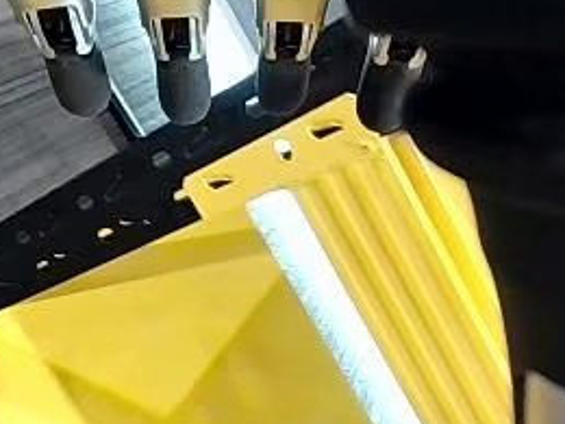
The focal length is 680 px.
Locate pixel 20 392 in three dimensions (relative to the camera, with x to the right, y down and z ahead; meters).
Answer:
(-0.207, 0.142, 0.509)

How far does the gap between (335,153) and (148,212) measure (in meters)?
0.10

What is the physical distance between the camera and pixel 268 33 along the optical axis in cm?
17.3

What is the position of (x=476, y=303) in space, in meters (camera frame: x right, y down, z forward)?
(0.078, 0.038, 0.283)

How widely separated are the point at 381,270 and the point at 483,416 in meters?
0.08

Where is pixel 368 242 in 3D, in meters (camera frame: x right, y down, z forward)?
(0.034, 0.013, 0.282)

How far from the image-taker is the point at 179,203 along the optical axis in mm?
314

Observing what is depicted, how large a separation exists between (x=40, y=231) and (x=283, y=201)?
151 mm

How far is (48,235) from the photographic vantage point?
36.2cm

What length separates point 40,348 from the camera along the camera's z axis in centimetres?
54.1

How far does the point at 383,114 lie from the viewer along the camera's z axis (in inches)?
7.09

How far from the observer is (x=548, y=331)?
0.207ft

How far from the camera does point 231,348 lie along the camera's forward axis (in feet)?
2.50

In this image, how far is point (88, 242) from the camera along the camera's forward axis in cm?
35.3

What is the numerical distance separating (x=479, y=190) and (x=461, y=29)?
0.047 ft

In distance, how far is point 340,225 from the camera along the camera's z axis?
0.934 ft
